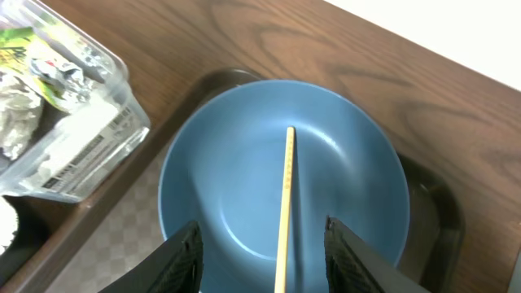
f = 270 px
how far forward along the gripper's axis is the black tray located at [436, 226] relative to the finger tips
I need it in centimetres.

The black tray located at [436, 226] is 12.7 centimetres ahead.

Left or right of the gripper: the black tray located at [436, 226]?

The black tray located at [436, 226]? right.

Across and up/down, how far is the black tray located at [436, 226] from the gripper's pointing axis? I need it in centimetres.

Aligning the claw with the black tray located at [436, 226] in the gripper's frame takes 17.2 centimetres to the right and 10.5 centimetres down.

